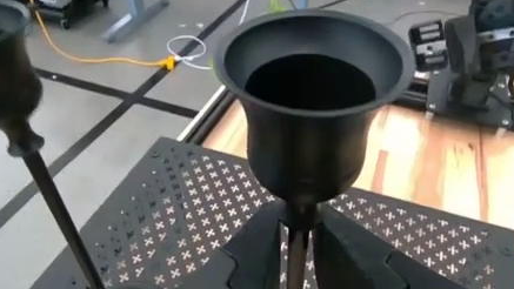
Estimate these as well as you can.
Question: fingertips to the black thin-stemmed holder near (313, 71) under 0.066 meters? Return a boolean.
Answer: True

